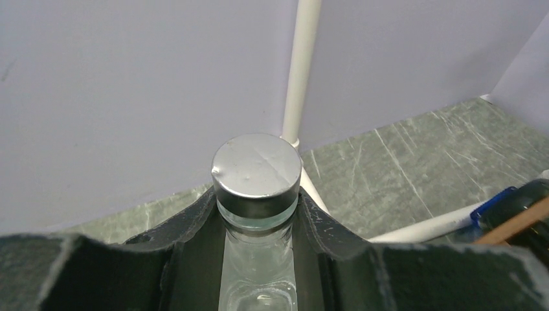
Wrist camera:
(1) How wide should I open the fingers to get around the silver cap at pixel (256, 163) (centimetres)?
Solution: 3.1 centimetres
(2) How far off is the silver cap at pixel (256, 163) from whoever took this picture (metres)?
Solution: 0.102 metres
